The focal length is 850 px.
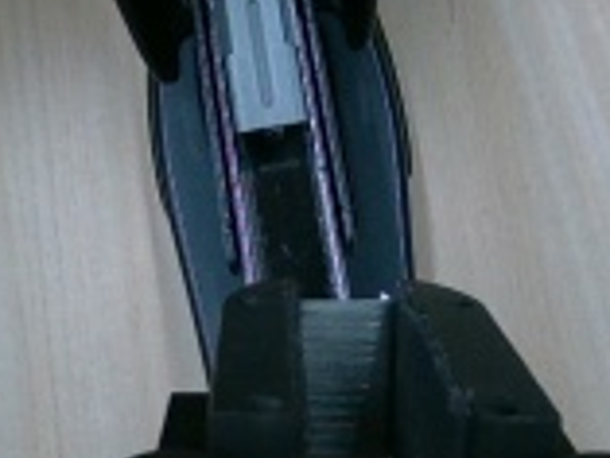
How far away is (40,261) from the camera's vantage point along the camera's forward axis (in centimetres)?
18.7

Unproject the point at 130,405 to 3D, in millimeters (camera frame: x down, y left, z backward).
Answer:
(38, 37, -176)

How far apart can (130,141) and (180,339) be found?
0.156 feet

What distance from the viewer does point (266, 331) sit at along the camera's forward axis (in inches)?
3.57

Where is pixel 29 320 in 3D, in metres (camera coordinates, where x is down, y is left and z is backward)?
(0.020, 0.061, -0.183)

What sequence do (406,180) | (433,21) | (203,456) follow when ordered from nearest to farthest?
(203,456), (406,180), (433,21)

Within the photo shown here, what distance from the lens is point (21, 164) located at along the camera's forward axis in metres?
0.193

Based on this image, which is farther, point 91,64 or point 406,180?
point 91,64

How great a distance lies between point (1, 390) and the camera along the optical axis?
0.179 meters

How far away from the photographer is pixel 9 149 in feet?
0.639

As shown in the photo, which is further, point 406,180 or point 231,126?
point 406,180

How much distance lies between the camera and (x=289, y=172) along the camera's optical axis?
149 millimetres

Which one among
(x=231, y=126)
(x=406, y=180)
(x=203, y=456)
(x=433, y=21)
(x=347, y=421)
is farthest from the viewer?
(x=433, y=21)

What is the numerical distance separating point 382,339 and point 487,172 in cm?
8.6

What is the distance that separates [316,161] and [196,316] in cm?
4.4

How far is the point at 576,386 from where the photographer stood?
0.565 ft

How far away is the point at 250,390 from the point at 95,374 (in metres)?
0.109

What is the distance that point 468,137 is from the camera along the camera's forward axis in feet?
0.619

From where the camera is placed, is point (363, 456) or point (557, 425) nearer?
point (557, 425)

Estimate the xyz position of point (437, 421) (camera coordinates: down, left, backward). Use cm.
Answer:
(1.9, -1.3, -8.3)

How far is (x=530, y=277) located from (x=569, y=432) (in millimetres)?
33

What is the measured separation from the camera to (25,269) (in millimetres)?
186
